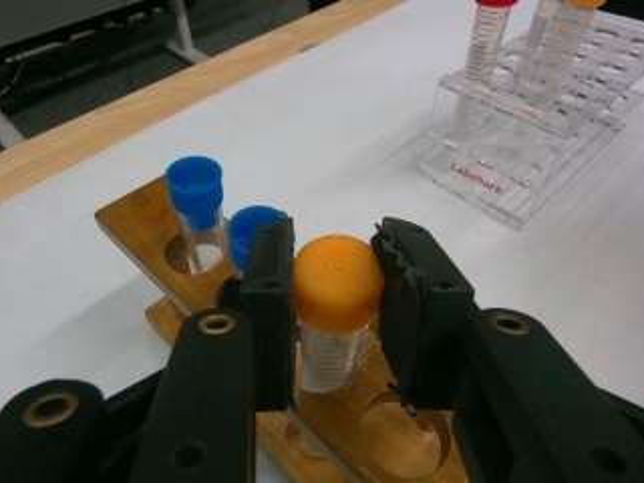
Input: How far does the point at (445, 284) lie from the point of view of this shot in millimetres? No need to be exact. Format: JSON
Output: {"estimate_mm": 72}
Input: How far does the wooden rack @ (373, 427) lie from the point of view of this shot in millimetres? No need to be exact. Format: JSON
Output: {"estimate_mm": 115}
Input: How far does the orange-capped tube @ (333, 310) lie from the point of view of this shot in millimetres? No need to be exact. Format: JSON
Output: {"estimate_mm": 84}
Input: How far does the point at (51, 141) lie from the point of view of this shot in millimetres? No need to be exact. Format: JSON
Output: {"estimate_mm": 375}
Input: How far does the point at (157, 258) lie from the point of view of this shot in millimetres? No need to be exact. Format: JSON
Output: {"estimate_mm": 152}
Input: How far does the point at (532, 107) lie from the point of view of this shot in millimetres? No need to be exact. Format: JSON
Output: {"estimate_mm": 246}
